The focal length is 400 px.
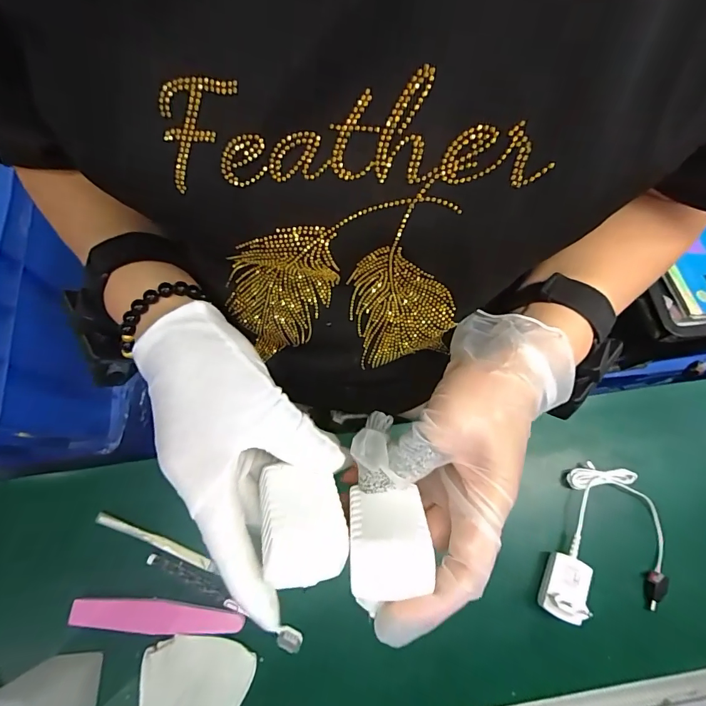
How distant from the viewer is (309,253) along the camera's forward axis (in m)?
0.20

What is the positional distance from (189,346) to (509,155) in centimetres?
16.4

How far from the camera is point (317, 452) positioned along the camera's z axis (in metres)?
0.22

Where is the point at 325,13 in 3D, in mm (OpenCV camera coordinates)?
(-9, -112, 132)

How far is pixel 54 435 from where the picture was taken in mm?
622

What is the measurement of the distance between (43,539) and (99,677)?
157 mm

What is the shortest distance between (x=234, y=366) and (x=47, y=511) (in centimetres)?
43.2

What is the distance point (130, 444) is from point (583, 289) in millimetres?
718

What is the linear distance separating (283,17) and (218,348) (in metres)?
0.14

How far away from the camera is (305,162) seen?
165 millimetres

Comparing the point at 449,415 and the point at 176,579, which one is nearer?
the point at 449,415

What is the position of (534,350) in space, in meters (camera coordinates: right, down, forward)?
(0.102, -0.002, 0.225)

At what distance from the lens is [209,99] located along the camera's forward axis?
0.15m

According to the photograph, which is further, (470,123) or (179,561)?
(179,561)

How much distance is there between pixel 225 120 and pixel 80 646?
53.2cm

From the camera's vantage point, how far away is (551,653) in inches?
17.01

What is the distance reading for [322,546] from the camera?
0.21 metres

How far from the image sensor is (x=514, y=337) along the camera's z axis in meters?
0.23

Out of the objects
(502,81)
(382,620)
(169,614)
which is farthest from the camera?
(169,614)

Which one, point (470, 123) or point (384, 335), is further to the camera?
point (384, 335)

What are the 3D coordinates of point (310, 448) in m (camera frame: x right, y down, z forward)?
(-0.023, 0.052, 0.217)

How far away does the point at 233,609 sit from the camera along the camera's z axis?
16.66 inches

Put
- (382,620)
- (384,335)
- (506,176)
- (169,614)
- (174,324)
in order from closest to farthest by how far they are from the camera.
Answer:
(506,176), (382,620), (174,324), (384,335), (169,614)
